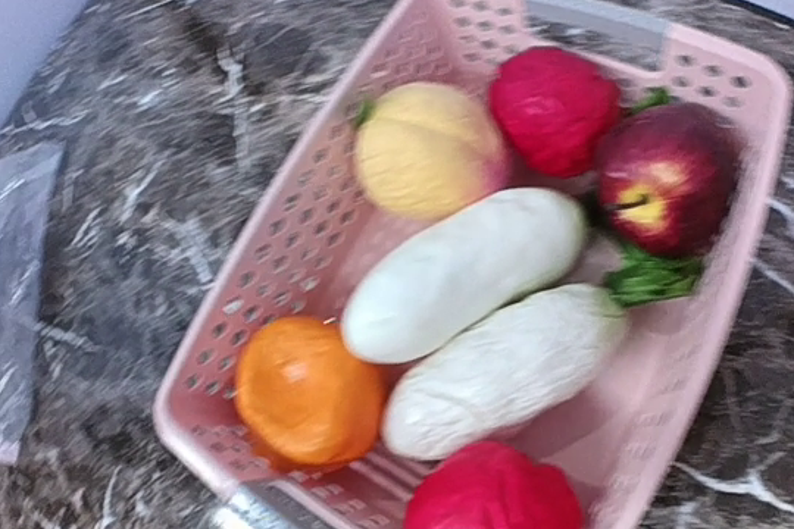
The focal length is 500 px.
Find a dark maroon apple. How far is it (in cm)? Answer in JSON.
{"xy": [666, 162], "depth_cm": 19.4}
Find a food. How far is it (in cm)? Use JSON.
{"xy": [494, 522], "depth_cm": 17.4}
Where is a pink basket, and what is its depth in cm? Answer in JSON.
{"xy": [310, 241], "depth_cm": 27.2}
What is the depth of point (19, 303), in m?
0.422
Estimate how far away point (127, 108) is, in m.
0.444
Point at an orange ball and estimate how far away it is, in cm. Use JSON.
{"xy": [308, 400], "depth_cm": 22.9}
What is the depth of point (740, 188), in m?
0.199
